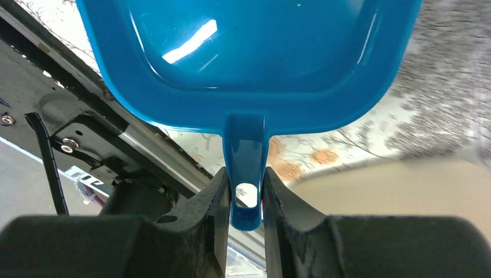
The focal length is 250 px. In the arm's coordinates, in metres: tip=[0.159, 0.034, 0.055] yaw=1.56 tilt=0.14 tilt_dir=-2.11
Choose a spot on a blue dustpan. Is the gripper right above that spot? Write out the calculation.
Blue dustpan: pixel (249, 70)
Going straight down, the gripper lands at: (246, 172)
Gap right in the picture ≈ -0.003 m
Gap up in the picture ≈ 0.041 m
Picture right, in the arm's axes = (cos(yaw), sin(yaw)) = (cos(1.56), sin(1.56)) = (0.011, 1.000)
Picture up, in the arm's axes = (-sin(yaw), cos(yaw)) = (-1.000, 0.011)
Move = gap right * picture right + gap up * picture up = -0.003 * (0.011, 1.000) + 0.041 * (-1.000, 0.011) = (-0.041, -0.003) m
New position = tip + move = (0.159, 0.034) + (-0.041, -0.003) = (0.118, 0.031) m
Distance to move = sqrt((-0.041)^2 + (-0.003)^2) = 0.041 m
Lined up (within 0.02 m)? 0.041 >= 0.02, so no
